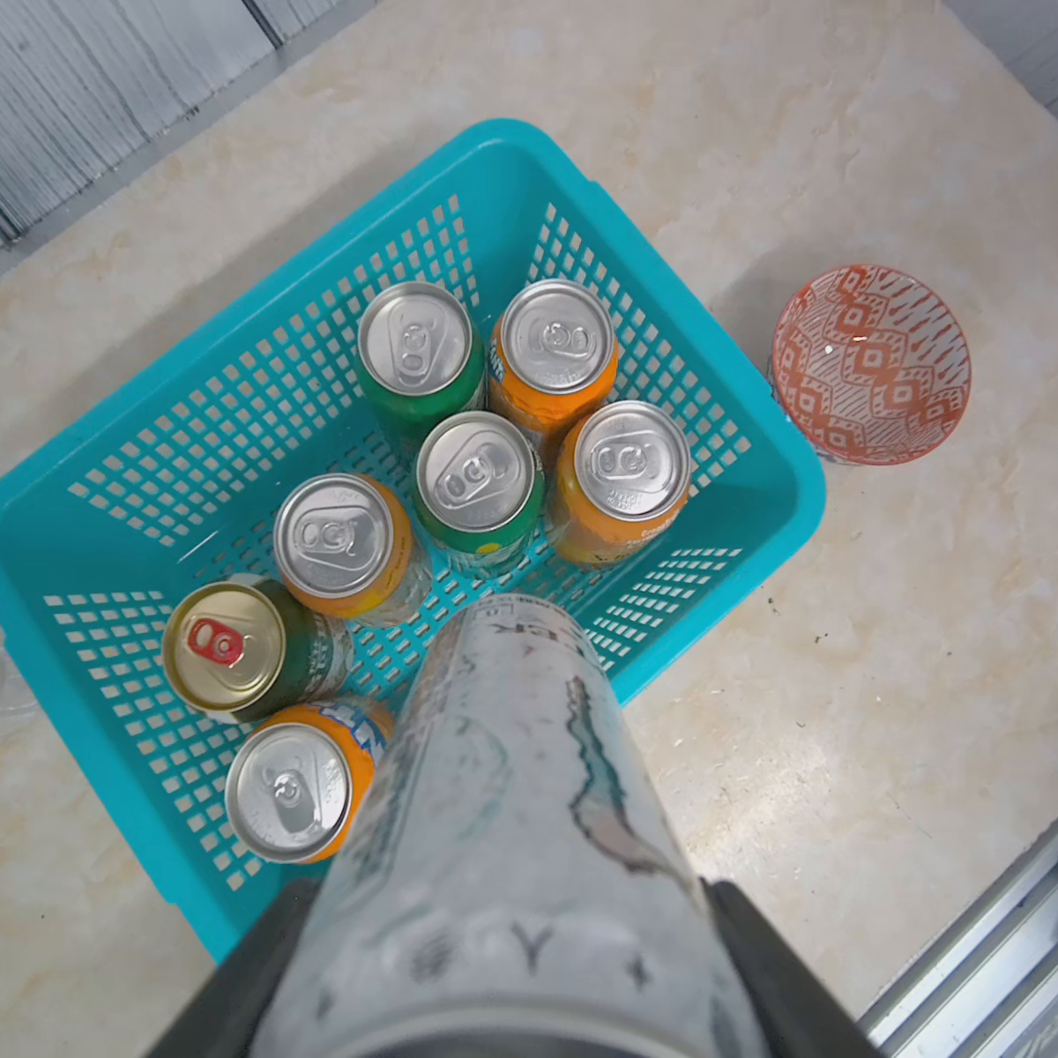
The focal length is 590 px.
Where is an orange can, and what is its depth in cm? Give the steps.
Position in the image: (556, 346)
Endpoints: (500, 320), (599, 405)
Size in pixels = sqrt((599 - 500)^2 + (405 - 320)^2) = 130 px
Physical size ≈ 5.9 cm
Distance from the camera = focal length * physical size / size in pixels = 590 * 5.9 / 130 = 26.8 cm
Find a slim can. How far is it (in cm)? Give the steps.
Position in the image: (622, 472)
Endpoints: (556, 469), (684, 503)
Size in pixels = sqrt((684 - 556)^2 + (503 - 469)^2) = 132 px
Physical size ≈ 5.9 cm
Distance from the camera = focal length * physical size / size in pixels = 590 * 5.9 / 132 = 26.4 cm
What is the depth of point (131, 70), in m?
0.391
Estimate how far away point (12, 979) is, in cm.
34.4
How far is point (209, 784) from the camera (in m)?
0.296
